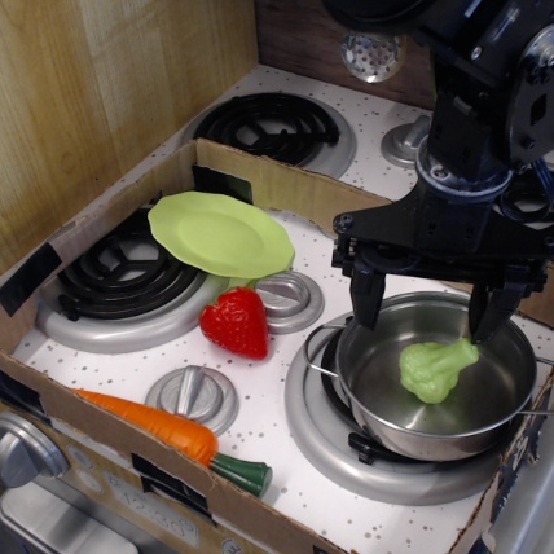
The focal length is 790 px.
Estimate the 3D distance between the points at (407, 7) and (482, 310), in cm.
20.6
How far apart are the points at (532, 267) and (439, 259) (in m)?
0.048
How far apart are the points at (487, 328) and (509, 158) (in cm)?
11.4
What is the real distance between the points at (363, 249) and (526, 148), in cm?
9.5
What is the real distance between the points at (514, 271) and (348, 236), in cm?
7.9
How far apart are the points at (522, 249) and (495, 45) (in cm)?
12.7
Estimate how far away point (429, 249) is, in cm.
35.4
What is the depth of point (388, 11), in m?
0.208
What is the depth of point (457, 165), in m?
0.312
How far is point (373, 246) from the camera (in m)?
0.369
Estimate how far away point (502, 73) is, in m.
0.262
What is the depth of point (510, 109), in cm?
27.5
